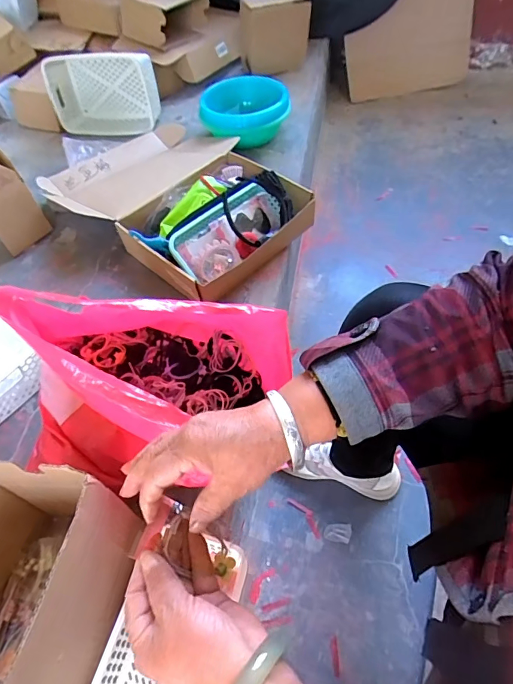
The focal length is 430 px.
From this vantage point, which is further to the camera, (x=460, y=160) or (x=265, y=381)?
(x=460, y=160)

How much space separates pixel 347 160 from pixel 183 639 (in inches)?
55.90

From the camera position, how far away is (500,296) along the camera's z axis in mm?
325

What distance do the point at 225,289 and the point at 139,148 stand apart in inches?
25.11

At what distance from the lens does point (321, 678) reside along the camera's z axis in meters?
0.644

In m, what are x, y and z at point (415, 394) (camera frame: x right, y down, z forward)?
(0.122, 0.040, 0.329)

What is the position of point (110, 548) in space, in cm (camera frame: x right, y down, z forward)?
(-16.8, 23.8, 49.8)

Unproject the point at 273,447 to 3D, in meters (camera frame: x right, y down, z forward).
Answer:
(0.012, 0.077, 0.314)

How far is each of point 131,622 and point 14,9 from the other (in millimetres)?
1945

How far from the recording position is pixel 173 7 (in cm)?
138.2

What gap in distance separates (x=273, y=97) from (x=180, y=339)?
822 millimetres

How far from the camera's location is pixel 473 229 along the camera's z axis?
1158mm

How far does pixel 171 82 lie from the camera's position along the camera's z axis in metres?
1.419

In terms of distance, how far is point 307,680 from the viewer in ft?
2.131

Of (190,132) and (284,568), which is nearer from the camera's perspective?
(284,568)

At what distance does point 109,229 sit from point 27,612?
2.514ft

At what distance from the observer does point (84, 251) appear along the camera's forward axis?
0.975 meters

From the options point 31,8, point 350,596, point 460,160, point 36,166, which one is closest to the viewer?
point 350,596

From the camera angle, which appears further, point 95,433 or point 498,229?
point 498,229

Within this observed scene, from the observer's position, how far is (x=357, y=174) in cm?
136.8

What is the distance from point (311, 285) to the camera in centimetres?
111.6

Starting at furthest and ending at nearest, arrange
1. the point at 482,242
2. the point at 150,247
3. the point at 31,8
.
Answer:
the point at 31,8
the point at 482,242
the point at 150,247

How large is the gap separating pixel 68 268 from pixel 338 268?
26.15 inches
